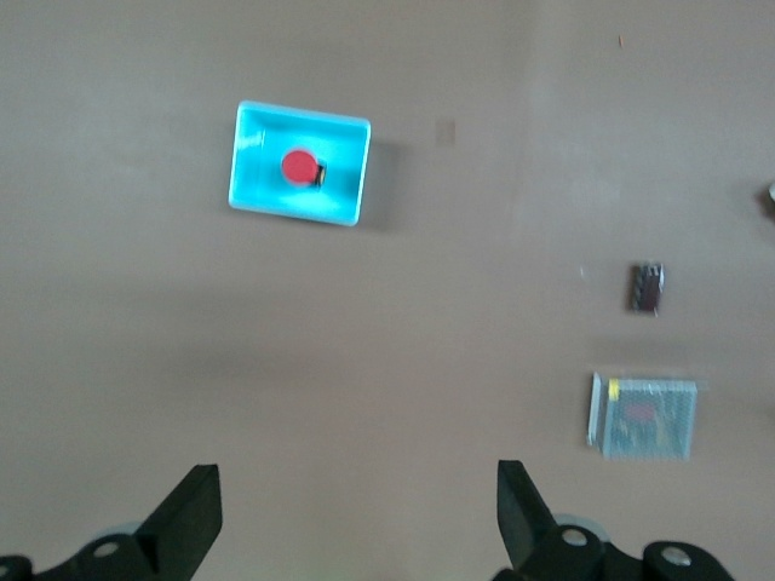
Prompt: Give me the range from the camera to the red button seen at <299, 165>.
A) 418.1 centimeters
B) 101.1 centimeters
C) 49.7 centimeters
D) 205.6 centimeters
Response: C)

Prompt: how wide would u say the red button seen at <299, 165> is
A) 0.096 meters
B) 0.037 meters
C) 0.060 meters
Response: B)

